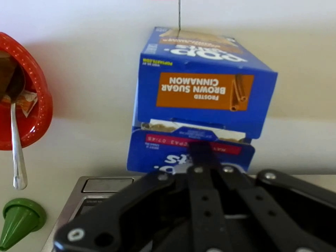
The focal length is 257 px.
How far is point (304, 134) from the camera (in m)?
0.332
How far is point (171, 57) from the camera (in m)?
0.160
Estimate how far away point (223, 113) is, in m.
0.167
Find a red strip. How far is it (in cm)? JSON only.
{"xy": [165, 140], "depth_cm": 17.8}
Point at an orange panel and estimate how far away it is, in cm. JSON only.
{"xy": [205, 91], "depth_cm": 16.3}
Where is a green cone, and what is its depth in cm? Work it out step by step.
Pixel: (22, 219)
Edges: (5, 204), (26, 236)
Size in the image = √((26 − 5)² + (236 − 204)²) = 38 px
Physical size ≈ 6.2 cm
Distance from the camera = focal length × physical size / size in the image = 257 × 6.2 / 38 = 41.9 cm
